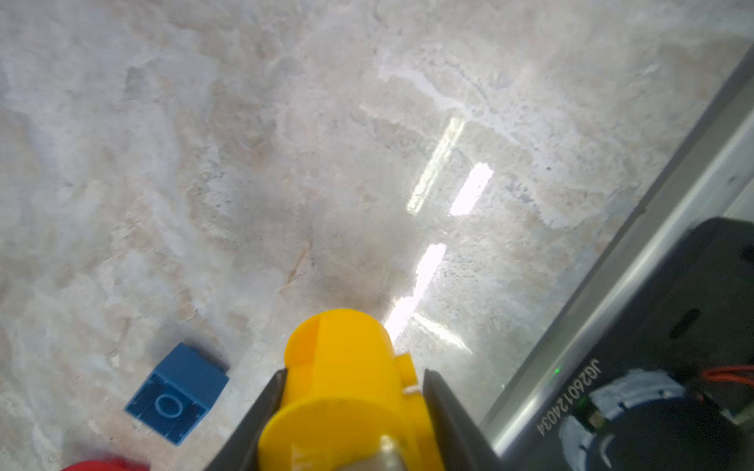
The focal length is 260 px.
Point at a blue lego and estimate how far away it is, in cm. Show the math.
Pixel: (176, 396)
Edge pixels: (151, 373), (204, 414)
Apparent size = sqrt((204 - 151)^2 + (414 - 373)^2) = 67 px
Real size: about 3.1 cm
Distance = focal length * real size / apparent size = 260 * 3.1 / 67 = 12.0 cm
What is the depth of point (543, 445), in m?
0.14
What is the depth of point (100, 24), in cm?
10.6
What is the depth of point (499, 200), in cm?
11.7
